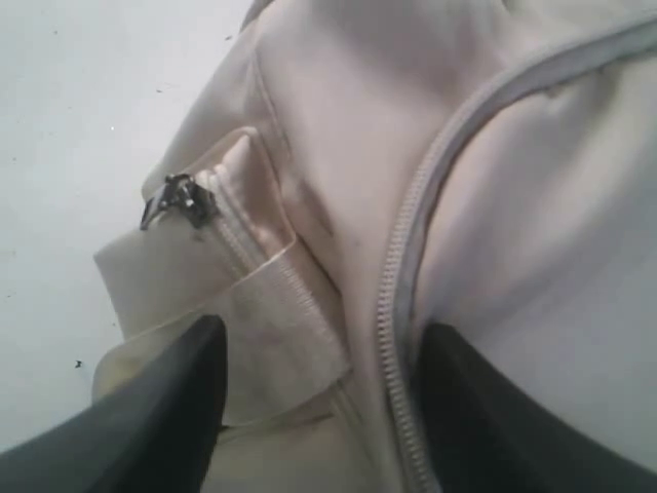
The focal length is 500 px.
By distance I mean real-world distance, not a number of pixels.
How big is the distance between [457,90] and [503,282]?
0.161ft

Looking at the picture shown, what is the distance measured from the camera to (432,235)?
0.381ft

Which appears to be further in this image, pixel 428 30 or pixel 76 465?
pixel 428 30

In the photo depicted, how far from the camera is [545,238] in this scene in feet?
0.401

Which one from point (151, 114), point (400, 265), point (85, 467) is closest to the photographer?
point (85, 467)

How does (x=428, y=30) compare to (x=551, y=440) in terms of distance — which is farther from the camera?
(x=428, y=30)

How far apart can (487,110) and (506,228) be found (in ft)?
0.094

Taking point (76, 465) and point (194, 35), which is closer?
point (76, 465)

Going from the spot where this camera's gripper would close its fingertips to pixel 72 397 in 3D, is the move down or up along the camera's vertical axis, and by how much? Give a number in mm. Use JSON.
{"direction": "down", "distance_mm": 50}

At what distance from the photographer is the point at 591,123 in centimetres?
12.6

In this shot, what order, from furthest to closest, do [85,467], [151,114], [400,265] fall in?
[151,114]
[400,265]
[85,467]

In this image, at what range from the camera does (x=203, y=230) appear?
0.128 m

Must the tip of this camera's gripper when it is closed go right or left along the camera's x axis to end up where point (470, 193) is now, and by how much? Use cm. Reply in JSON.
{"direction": "right", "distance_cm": 3.4}

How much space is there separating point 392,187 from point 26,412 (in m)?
0.216

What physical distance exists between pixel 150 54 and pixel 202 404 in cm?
26.8

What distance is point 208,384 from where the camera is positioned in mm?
101

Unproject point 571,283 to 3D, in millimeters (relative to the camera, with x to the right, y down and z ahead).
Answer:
(60, 14, 125)

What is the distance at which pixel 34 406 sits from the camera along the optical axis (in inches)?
9.38

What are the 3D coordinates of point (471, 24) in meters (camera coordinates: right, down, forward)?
(0.037, -0.051, 0.130)

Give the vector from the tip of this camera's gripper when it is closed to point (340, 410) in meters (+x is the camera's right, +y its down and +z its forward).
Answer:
(0.004, 0.014, 0.007)

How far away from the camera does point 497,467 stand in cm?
7.5

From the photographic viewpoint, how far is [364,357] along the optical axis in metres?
0.114

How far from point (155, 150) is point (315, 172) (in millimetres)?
197

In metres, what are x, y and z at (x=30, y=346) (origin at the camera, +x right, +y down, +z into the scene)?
(-0.143, 0.059, 0.246)

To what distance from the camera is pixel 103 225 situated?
0.274 m

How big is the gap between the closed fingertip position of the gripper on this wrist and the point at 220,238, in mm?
39

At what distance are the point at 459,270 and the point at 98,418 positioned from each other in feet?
0.262
